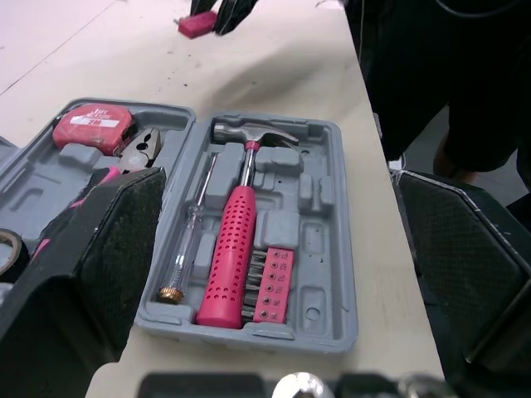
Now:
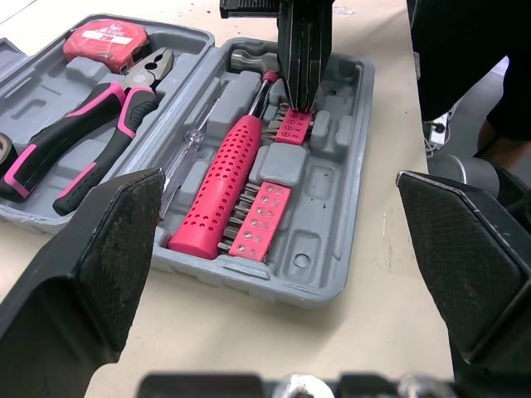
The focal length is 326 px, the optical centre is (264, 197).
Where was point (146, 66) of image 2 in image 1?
[138, 147]
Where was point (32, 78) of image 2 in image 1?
[26, 169]
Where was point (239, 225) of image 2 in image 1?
[255, 291]
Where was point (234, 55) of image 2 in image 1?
[216, 128]
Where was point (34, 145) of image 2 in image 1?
[47, 239]
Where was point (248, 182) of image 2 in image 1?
[254, 249]
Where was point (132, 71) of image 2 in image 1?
[126, 153]
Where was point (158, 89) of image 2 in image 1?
[154, 168]
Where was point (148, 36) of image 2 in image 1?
[132, 116]
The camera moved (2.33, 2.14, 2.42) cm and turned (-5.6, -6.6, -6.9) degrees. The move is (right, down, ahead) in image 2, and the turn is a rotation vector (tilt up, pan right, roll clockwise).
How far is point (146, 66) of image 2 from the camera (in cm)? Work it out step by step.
In image 1: (138, 147)
Lens distortion: small
Without the rotation = (138, 147) rotated by (5.6, 6.6, 6.9) degrees = (186, 104)
Disparity in x = 186 − 146 = 40 px
Pixels from centre = 186 − 264 = -78 px
Depth = (focal length × move right − pixels from centre × move ahead) ÷ disparity = (326 × 2.33 − (-78) × 2.42) ÷ 40 = (759.58 − (-188.76)) ÷ 40 = 948.34 ÷ 40 = 23.7 cm
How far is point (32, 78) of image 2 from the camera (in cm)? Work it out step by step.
In image 1: (26, 169)
Lens distortion: small
Without the rotation = (26, 169) rotated by (5.6, 6.6, 6.9) degrees = (82, 115)
Disparity in x = 82 − 32 = 50 px
Pixels from centre = 82 − 264 = -182 px
Depth = (focal length × move right − pixels from centre × move ahead) ÷ disparity = (326 × 2.33 − (-182) × 2.42) ÷ 50 = (759.58 − (-440.44)) ÷ 50 = 1200.02 ÷ 50 = 24.0 cm
